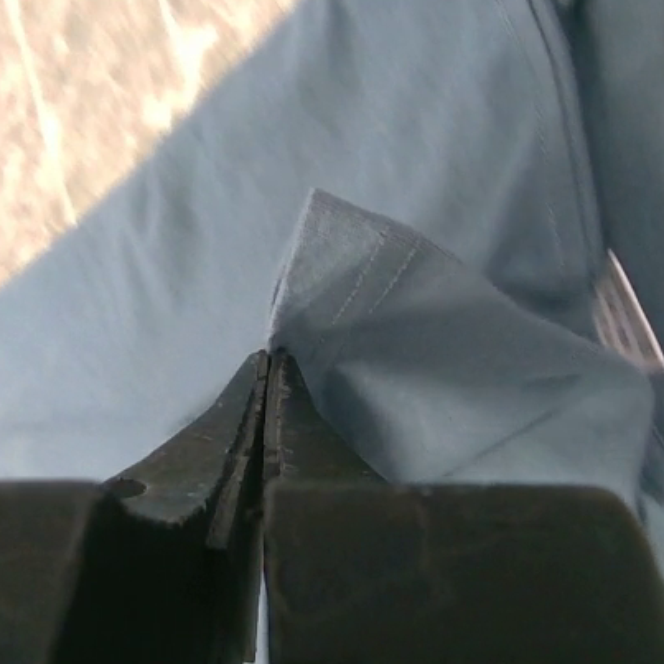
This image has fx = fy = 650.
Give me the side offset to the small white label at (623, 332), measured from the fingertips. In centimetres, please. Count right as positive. +8.3
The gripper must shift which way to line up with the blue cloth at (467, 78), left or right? right
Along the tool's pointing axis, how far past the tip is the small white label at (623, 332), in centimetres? 0.9
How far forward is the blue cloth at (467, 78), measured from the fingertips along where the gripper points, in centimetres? 6.7
